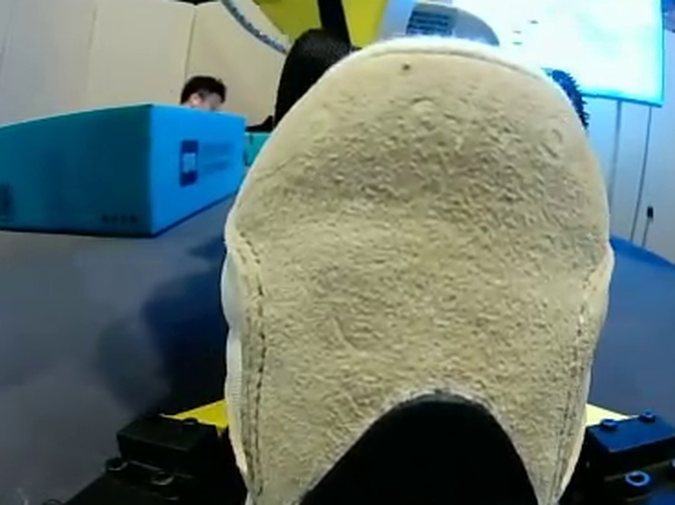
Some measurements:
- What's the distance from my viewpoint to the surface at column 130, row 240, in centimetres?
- About 37.5cm
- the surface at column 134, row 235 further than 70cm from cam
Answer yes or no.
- No
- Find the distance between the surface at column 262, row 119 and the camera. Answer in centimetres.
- About 246.6cm
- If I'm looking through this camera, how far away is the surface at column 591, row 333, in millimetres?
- About 53mm
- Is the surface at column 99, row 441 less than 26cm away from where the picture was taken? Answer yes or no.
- Yes
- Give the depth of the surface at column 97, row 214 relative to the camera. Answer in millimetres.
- About 380mm
